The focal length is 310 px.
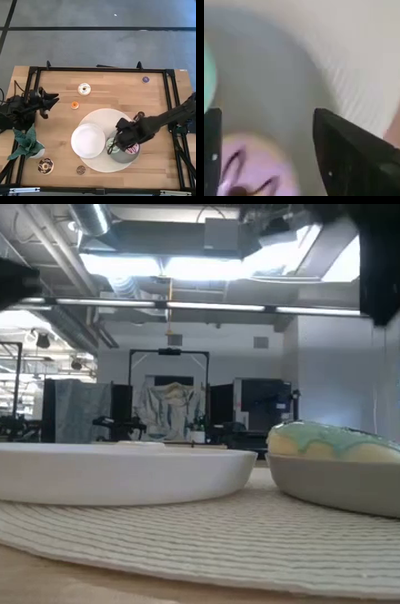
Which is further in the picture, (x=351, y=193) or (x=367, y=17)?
(x=367, y=17)

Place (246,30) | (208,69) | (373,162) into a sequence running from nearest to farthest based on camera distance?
1. (373,162)
2. (208,69)
3. (246,30)

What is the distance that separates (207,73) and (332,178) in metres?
0.132

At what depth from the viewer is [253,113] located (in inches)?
9.32

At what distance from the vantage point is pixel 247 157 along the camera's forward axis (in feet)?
0.700

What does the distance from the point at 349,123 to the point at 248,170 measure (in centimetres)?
13.5

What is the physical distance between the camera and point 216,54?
0.224 meters

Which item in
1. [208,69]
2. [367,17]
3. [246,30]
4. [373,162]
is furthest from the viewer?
[367,17]

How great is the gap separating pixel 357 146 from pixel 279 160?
0.147 metres

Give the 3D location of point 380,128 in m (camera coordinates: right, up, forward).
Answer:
(0.061, -0.024, 0.266)

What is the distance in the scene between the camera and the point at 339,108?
25.7 cm

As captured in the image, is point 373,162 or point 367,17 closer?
point 373,162

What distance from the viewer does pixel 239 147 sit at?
21.3 cm

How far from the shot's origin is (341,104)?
0.841 feet

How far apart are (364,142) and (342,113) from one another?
0.177 m

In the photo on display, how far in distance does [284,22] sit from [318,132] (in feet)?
0.507

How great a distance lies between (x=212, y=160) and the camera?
69 mm

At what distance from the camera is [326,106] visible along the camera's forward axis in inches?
9.96

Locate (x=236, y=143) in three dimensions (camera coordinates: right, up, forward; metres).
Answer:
(-0.046, -0.031, 0.213)

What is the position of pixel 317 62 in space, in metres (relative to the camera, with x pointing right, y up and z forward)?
(0.011, 0.028, 0.248)

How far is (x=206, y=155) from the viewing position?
6.7 cm

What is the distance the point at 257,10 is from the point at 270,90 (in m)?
0.062

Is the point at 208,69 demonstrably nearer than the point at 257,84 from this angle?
Yes
